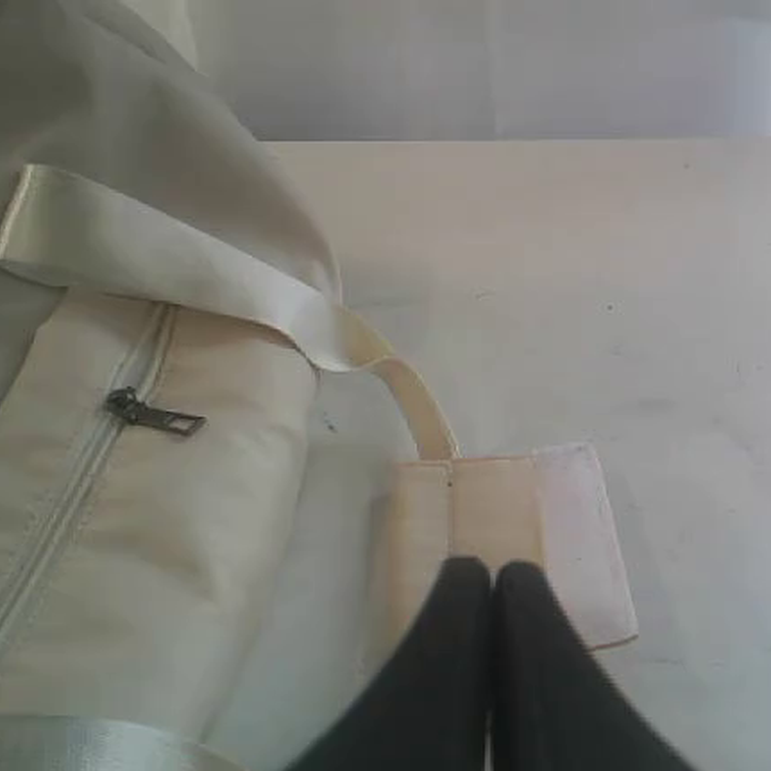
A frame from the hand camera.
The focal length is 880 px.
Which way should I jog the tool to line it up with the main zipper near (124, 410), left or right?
Going by the photo, left.

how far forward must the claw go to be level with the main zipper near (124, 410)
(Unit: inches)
About 7.4 in along the axis.

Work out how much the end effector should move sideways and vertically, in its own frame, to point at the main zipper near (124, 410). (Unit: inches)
Go 5.0 in left and 1.7 in down.

